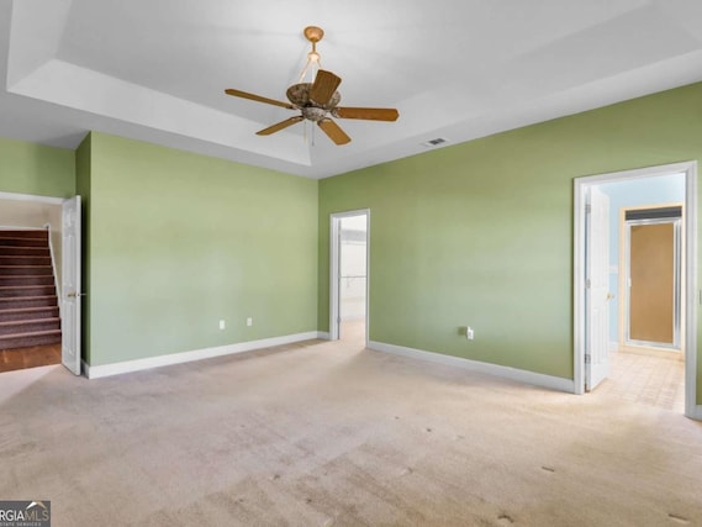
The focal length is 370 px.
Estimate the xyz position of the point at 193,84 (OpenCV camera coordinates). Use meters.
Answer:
(-1.62, -1.84, 3.88)

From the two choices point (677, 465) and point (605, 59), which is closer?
point (677, 465)

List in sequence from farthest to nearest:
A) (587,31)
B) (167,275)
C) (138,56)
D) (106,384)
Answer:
(167,275), (106,384), (138,56), (587,31)

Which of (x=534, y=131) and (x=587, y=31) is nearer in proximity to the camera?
(x=587, y=31)

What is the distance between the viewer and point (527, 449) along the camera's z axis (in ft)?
8.24

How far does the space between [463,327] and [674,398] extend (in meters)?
2.10

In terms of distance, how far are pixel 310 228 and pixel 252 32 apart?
360 centimetres

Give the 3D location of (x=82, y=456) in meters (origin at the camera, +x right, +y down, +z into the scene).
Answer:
(-1.78, 1.28, 2.54)

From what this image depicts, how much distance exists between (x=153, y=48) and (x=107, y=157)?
1.63 m

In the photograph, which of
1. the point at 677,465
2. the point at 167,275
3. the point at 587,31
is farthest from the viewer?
the point at 167,275

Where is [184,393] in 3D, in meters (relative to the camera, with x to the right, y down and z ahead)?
(-1.64, 1.28, 3.73)

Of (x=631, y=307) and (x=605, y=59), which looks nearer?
(x=605, y=59)

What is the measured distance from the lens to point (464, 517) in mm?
1858

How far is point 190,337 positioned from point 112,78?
3.08 m

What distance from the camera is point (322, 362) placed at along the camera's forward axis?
485cm

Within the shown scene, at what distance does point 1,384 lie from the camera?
4004 millimetres

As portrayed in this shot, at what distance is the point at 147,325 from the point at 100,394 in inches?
41.3

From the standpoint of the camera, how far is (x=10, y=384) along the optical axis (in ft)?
13.1

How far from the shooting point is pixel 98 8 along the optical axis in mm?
2788

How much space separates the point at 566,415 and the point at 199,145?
16.0ft

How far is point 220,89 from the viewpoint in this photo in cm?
399

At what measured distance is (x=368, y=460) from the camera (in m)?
2.42

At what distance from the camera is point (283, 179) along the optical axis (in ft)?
19.6
